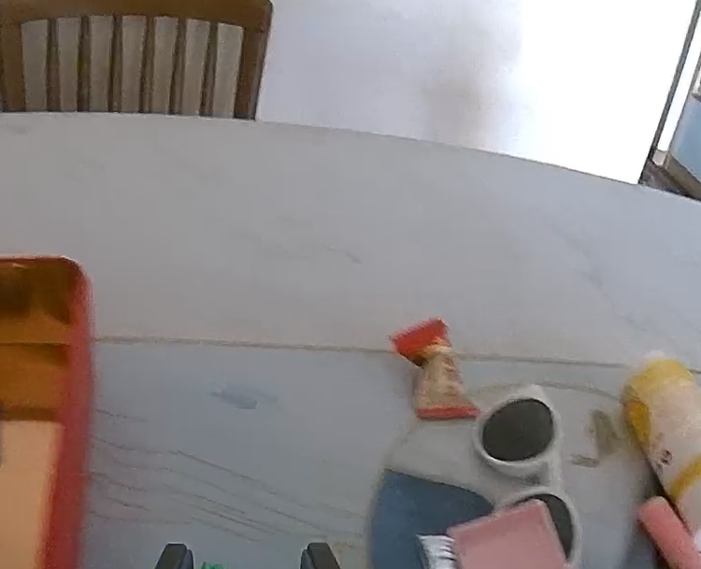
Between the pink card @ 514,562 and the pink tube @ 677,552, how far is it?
0.095 metres.
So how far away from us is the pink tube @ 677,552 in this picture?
0.292 metres.
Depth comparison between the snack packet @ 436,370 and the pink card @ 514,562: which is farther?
The snack packet.
